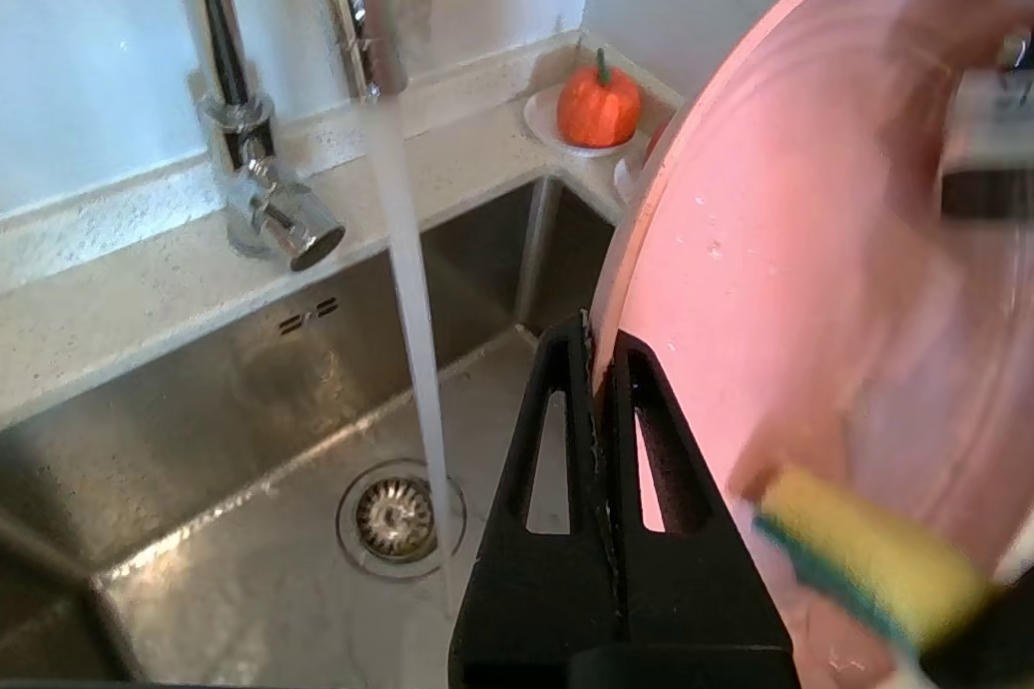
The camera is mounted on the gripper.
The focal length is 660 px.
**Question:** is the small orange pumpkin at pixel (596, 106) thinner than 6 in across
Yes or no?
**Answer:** yes

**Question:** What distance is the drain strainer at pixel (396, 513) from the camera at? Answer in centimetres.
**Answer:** 64

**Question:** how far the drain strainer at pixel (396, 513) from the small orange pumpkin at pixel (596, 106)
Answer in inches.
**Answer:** 17

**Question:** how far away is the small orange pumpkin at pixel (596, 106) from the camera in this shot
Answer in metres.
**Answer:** 0.57

